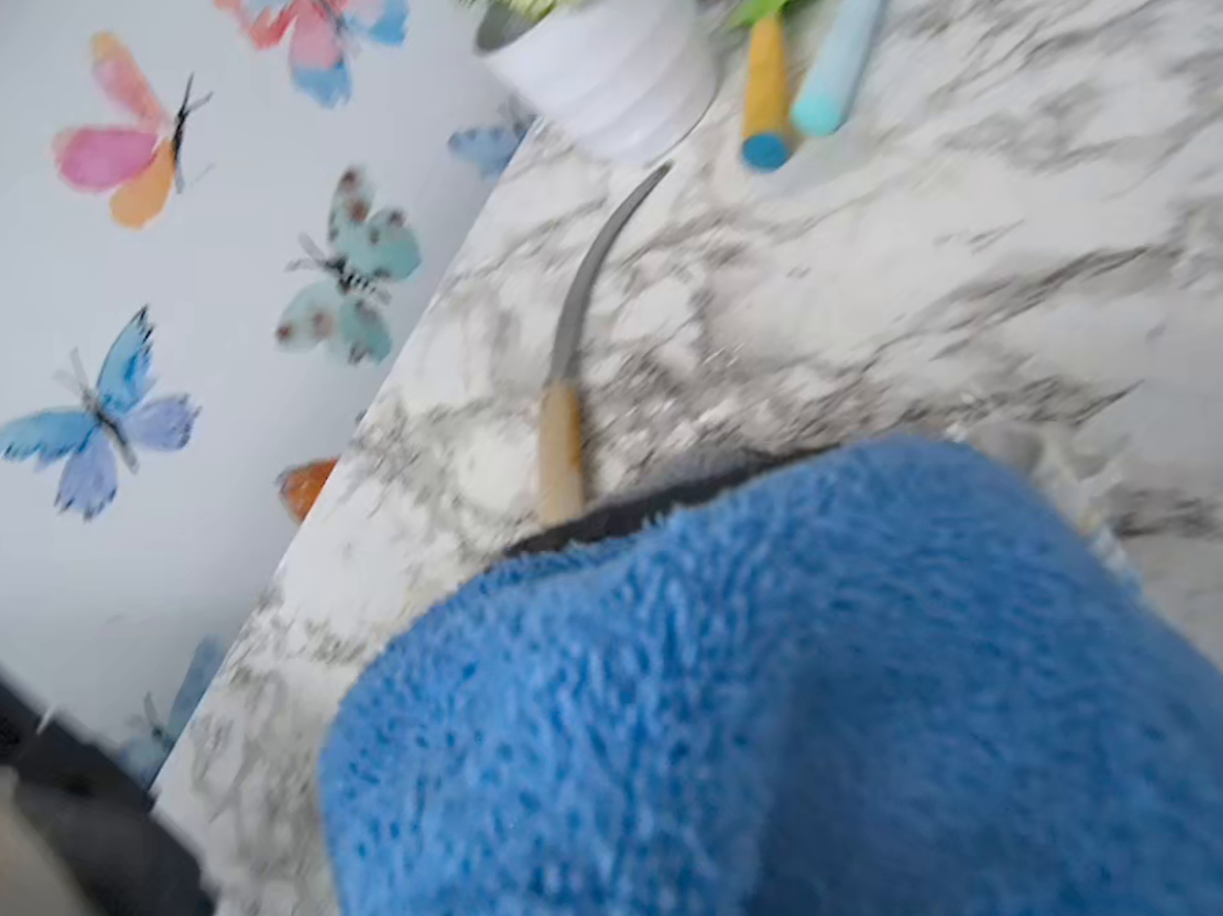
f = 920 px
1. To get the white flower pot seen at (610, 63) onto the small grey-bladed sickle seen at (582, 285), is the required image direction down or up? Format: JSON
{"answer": "down"}
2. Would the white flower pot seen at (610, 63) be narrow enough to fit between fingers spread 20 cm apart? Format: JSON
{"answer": true}
